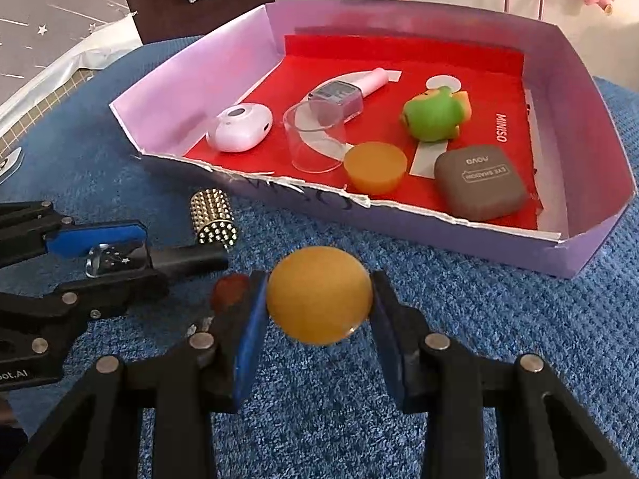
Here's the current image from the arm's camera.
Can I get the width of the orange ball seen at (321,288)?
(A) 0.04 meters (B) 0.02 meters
A
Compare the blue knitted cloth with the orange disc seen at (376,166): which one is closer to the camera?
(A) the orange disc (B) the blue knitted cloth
B
